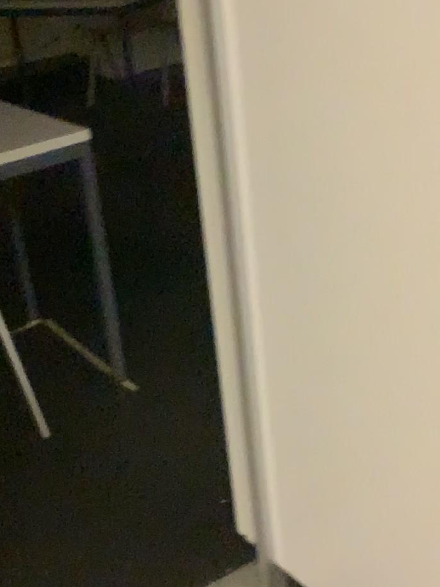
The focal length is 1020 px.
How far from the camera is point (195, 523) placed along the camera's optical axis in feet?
7.42

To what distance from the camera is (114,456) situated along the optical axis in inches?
99.2

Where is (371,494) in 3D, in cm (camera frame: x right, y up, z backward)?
(24, -32, -165)

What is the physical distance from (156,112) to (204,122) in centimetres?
317

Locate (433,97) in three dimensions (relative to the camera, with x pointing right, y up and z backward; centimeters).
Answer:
(26, 24, -125)

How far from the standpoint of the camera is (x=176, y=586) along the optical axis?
207 cm

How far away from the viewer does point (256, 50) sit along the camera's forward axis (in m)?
1.50

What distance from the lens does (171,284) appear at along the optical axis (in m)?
3.40

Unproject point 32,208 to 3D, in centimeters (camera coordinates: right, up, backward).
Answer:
(-69, 31, -373)

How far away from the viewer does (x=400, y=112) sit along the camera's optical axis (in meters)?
1.31

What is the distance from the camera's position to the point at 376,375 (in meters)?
1.55

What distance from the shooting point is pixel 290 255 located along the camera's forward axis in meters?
1.65

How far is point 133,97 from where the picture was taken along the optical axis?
487cm

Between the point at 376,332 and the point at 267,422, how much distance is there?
16.0 inches
